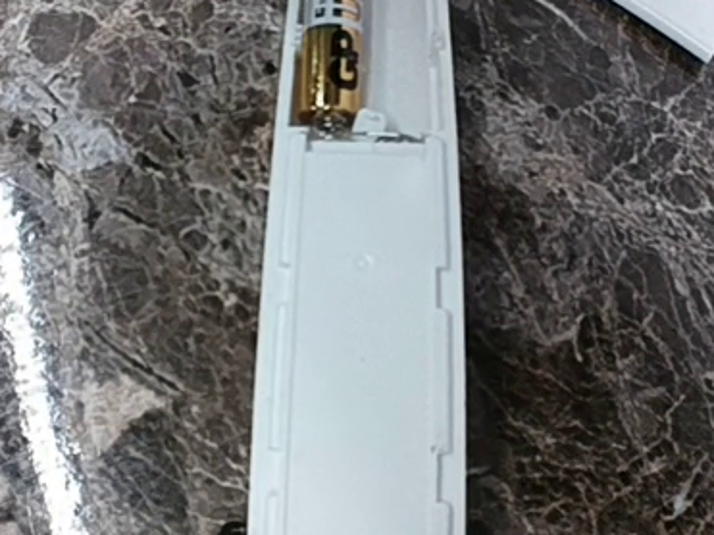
Estimate the distance from the camera to the remote control at pixel (360, 333). Measure in centimetres. Digits only.
9.1

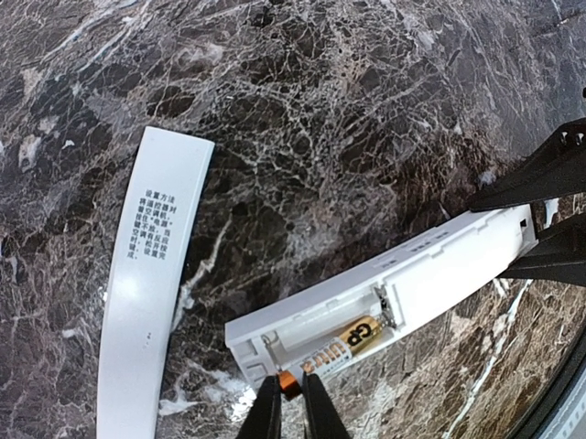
Estimate the distance from the camera to the surface at (502, 142). Measure in centimetres. Digits only.
14.4

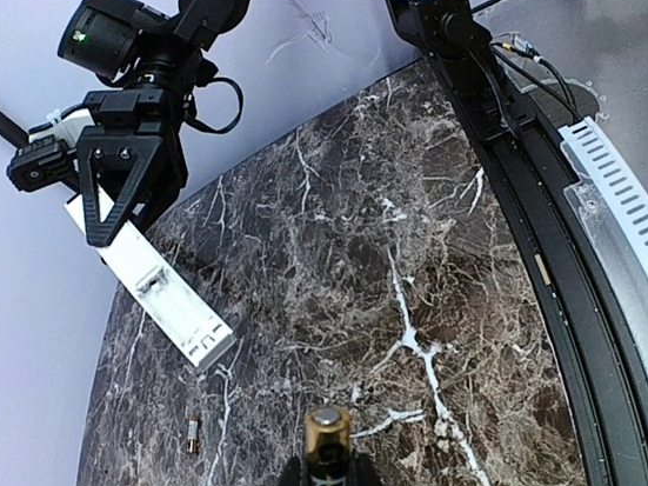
Estimate the distance from the camera to the surface at (481, 301). Measure in centimetres. Digits only.
31.2

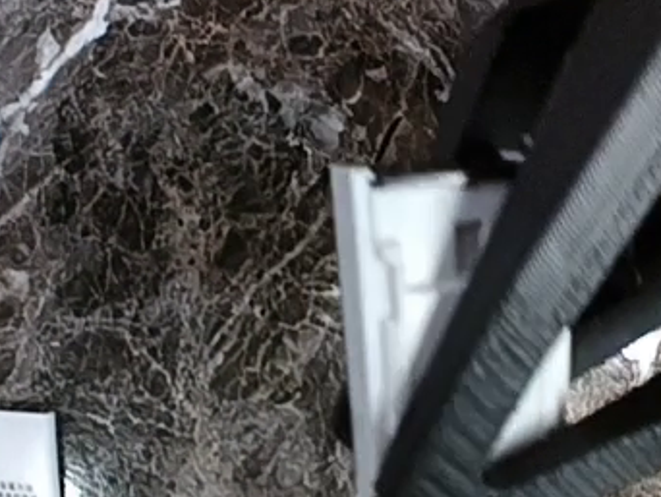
Estimate the distance from the camera to the surface at (252, 381). Measure in centimetres. Digits only.
20.2

